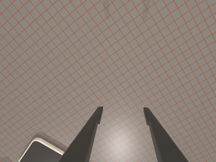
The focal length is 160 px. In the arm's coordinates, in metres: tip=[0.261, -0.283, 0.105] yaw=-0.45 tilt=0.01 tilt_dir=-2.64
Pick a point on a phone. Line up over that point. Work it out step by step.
Phone: pixel (43, 157)
Spot straight below the gripper: (123, 81)
Gap right in the picture: about -0.134 m
Gap up in the picture: about -0.138 m
Picture right, in the arm's axes = (cos(yaw), sin(yaw)) = (cos(-0.45), sin(-0.45)) = (0.900, -0.435)
Picture up, in the arm's axes = (-sin(yaw), cos(yaw)) = (0.435, 0.900)
Move = gap right * picture right + gap up * picture up = -0.134 * (0.900, -0.435) + (-0.138) * (0.435, 0.900) = (-0.181, -0.066) m
Goal = tip + move = (0.261, -0.283) + (-0.181, -0.066) = (0.080, -0.349) m
Length of the move = sqrt((-0.181)^2 + (-0.066)^2) = 0.193 m
Lined up already (within 0.02 m)? 0.193 >= 0.02, so no
